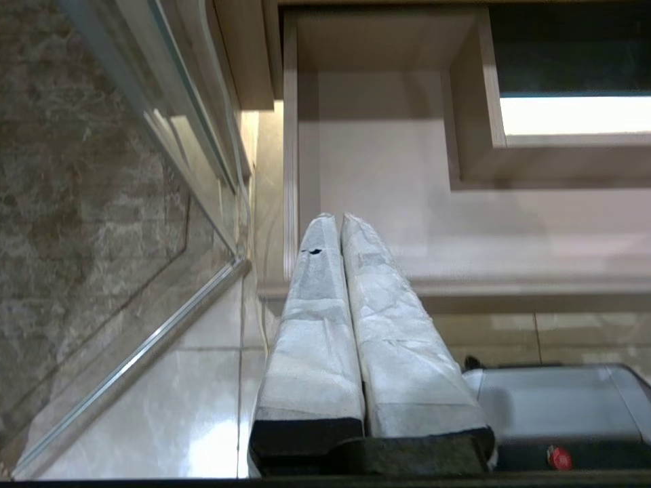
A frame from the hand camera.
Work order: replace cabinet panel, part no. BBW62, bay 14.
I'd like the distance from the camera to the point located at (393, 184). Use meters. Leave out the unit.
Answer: 0.671
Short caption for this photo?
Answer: Wrapped gripper fingers before a wooden cabinet
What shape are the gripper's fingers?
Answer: Long and tapered
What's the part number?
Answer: The part number is BBW62.
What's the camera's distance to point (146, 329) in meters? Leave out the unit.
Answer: 0.796
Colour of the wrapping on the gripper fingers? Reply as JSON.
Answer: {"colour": "white"}
